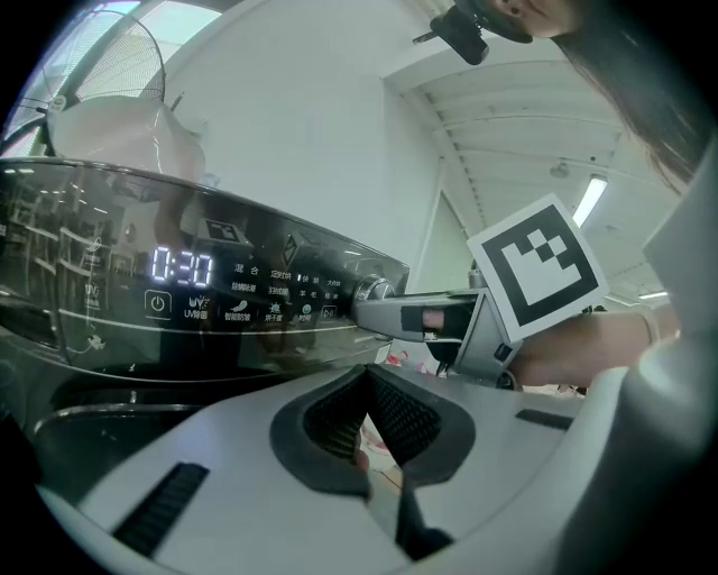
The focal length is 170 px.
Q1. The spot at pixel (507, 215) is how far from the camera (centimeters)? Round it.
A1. Looks like 249 cm.

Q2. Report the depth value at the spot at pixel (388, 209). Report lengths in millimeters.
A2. About 1284 mm.

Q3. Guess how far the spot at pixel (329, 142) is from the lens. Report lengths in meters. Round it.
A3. 0.79 m.

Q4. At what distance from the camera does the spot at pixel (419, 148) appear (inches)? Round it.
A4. About 53 in.

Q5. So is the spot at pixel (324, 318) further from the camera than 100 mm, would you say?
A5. yes

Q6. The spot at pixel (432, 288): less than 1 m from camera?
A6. no

